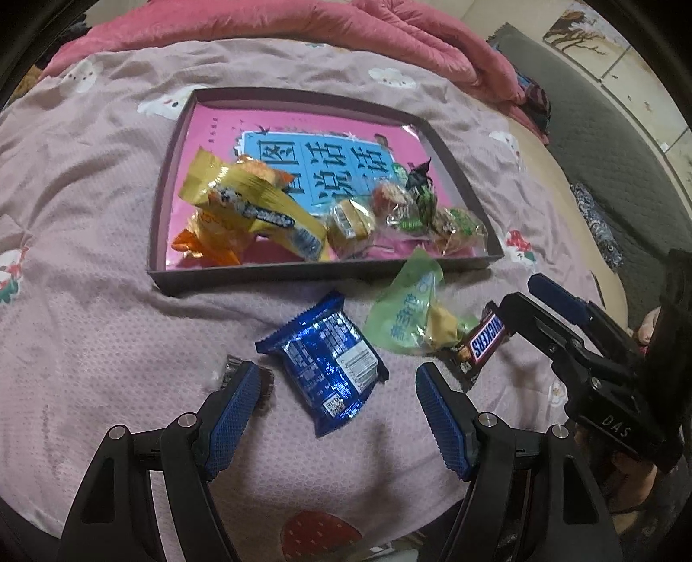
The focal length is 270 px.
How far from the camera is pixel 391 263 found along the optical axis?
18.3 centimetres

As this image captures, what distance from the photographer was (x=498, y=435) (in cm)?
6.4

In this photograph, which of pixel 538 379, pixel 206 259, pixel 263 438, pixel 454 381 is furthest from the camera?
pixel 538 379

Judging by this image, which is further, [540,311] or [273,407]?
[273,407]

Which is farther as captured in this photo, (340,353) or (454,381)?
(454,381)

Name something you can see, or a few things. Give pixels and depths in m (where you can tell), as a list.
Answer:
- bedspread (87,328)
- blue packet (323,361): 0.151 m

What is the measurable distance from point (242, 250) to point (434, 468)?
0.206 meters

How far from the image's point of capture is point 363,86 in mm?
308

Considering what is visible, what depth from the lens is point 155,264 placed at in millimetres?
130

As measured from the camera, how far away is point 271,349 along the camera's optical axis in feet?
0.481

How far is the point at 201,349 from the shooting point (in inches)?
5.46

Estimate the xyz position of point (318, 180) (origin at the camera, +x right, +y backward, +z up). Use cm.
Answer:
(-2.0, -22.2, 10.3)

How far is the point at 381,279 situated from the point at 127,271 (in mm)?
187

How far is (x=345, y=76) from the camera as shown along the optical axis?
30.8 centimetres

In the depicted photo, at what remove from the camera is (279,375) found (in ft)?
0.503

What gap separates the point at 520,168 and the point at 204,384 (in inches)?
25.47

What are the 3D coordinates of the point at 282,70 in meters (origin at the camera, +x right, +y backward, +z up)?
(-0.083, -0.272, 0.322)

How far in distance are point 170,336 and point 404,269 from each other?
159mm
